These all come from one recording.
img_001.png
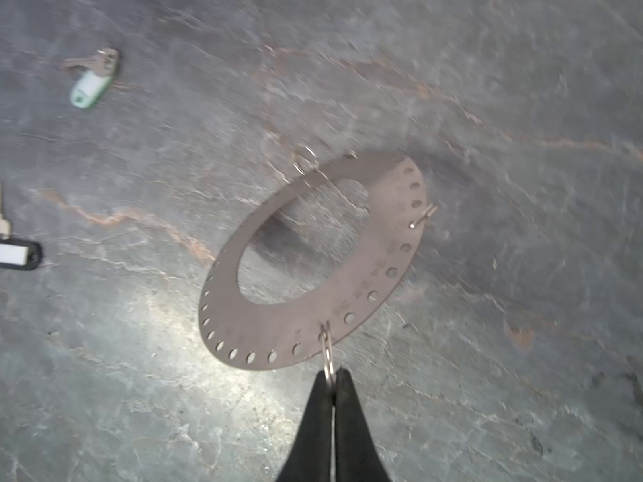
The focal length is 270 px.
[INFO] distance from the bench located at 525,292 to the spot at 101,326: 12.5 inches.
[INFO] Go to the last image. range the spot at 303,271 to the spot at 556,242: 7.1 inches.
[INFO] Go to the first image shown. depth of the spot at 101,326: 8.7 inches.
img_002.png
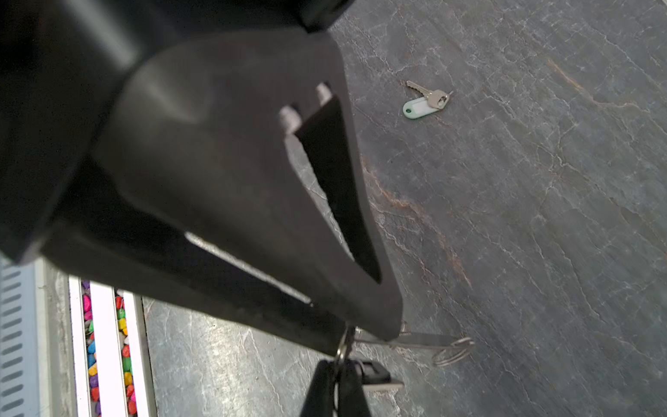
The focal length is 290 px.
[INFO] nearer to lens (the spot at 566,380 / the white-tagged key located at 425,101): The spot at 566,380.
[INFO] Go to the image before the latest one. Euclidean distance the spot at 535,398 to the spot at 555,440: 1.0 inches.
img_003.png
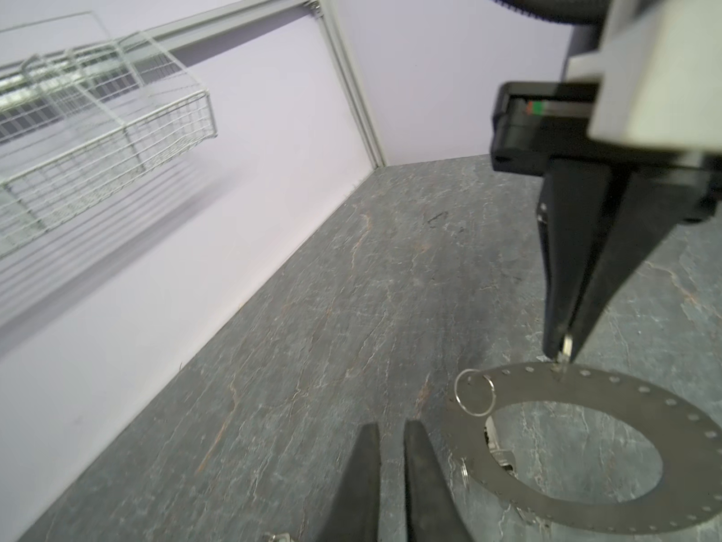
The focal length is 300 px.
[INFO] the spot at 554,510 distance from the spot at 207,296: 22.6 inches.
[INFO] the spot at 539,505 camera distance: 8.1 inches.
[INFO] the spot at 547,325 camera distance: 5.1 inches.
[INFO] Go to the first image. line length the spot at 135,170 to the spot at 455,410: 11.7 inches.
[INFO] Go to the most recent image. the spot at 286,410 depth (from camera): 14.8 inches.
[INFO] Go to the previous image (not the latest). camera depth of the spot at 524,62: 14.1 inches.
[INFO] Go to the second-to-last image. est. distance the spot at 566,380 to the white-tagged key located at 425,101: 11.3 inches.
